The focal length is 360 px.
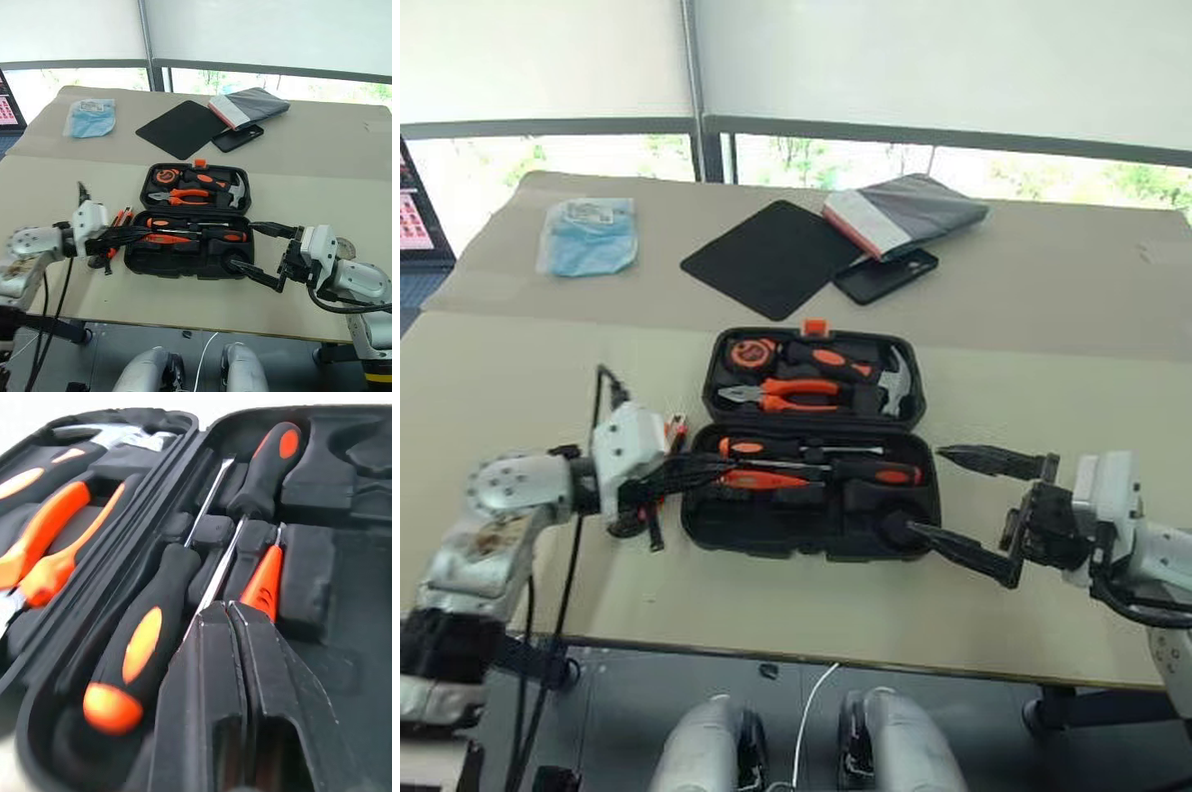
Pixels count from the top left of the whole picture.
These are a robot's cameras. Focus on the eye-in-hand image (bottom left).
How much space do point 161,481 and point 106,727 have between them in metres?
0.14

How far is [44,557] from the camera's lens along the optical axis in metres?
0.19

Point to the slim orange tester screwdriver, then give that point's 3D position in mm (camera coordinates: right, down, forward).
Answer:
[263, 582], at (28, -5, 146)

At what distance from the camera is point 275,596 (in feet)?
0.48

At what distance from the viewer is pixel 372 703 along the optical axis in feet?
0.40

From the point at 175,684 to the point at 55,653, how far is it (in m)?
0.09

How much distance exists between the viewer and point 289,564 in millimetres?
147

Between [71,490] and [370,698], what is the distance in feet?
0.63

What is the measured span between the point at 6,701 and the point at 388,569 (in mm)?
165

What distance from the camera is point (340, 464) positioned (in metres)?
0.19

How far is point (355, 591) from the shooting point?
0.501ft

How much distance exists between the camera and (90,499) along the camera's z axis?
0.738 feet

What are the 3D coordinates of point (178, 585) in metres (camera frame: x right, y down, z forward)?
(-0.008, -0.005, 0.154)

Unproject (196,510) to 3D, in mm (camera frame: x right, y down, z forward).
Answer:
(0, -48, 201)

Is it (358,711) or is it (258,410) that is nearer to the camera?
(358,711)

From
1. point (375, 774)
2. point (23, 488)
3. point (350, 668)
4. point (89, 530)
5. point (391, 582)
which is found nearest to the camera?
point (375, 774)

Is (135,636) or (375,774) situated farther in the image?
(135,636)

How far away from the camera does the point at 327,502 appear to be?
0.588 ft
